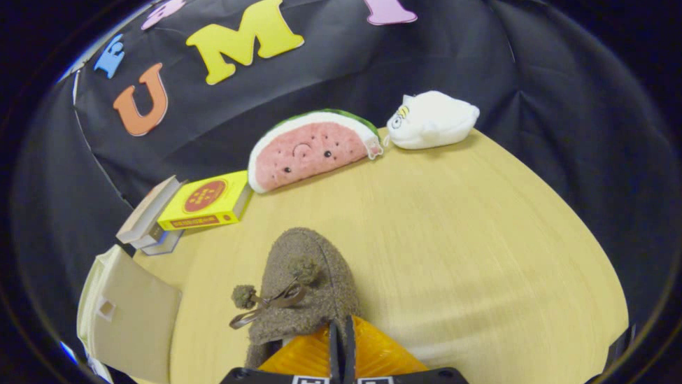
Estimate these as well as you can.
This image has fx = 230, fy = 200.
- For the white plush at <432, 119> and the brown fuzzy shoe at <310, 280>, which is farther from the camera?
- the white plush
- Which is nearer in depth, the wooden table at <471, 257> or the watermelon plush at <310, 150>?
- the wooden table
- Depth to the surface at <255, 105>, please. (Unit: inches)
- around 25.8 in
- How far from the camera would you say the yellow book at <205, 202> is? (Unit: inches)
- around 19.3 in
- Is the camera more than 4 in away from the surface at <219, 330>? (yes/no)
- yes
